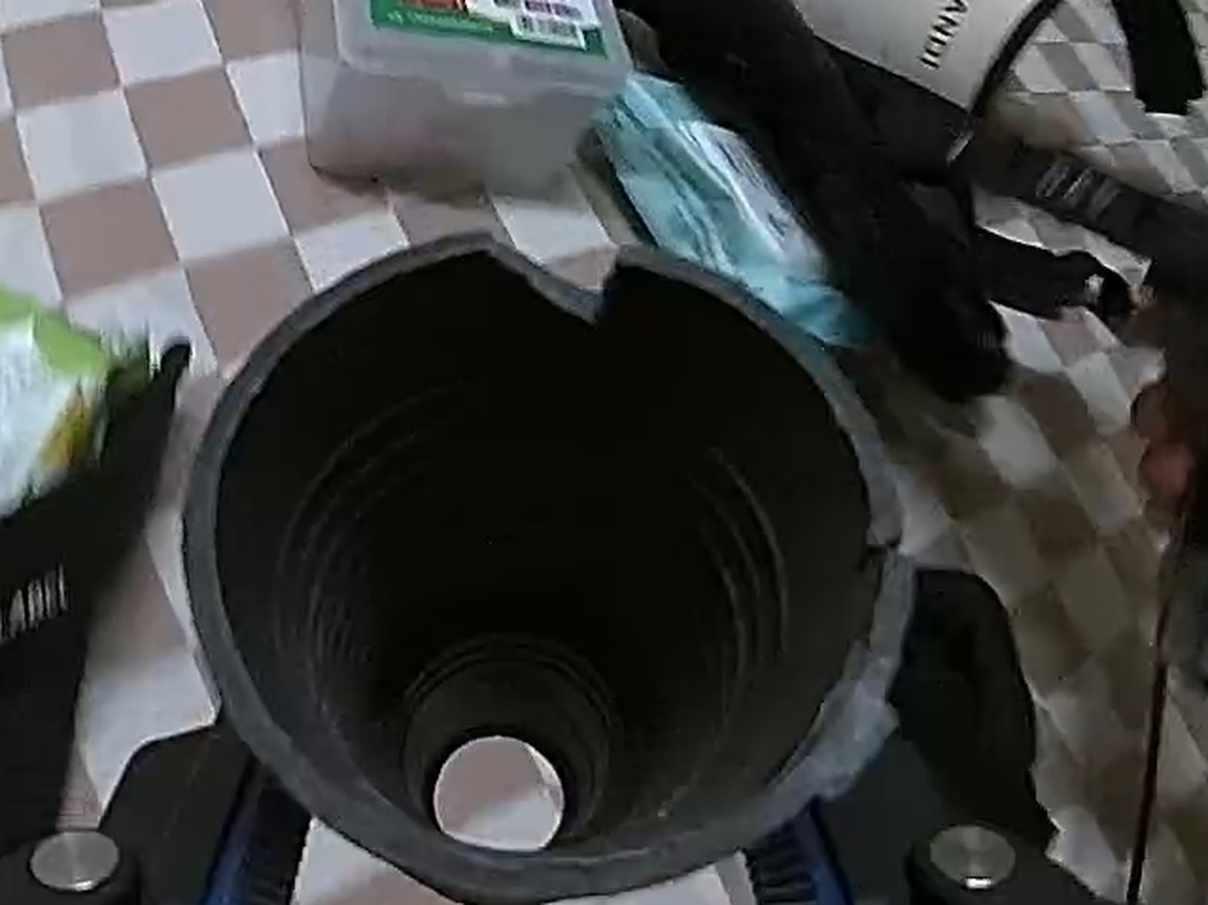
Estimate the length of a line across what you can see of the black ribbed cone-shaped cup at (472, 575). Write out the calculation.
Real size ~ 4.8 cm
Edge pixels: (196, 620), (897, 507)
Size in pixels = sqrt((897 - 196)**2 + (620 - 507)**2) = 710 px
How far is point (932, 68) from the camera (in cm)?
41.8
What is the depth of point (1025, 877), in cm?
7.2
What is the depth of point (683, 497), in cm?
10.5
